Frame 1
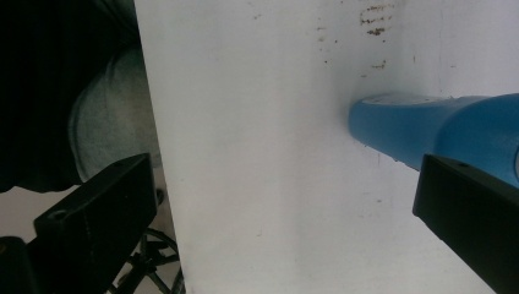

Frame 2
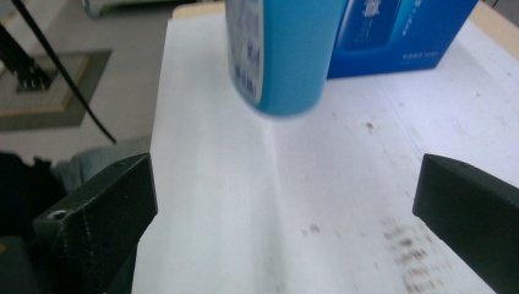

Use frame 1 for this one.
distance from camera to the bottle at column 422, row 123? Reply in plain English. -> Depth: 14.8 cm.
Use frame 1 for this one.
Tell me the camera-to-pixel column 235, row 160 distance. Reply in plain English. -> Pixel column 235, row 160 sits about 29.3 cm away.
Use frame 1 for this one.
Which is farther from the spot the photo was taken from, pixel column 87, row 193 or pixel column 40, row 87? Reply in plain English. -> The farther one is pixel column 40, row 87.
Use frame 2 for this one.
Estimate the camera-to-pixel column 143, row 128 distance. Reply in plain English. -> Somewhere near 115.3 cm.
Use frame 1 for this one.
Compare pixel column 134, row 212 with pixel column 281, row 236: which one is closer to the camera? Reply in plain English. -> Going with pixel column 134, row 212.
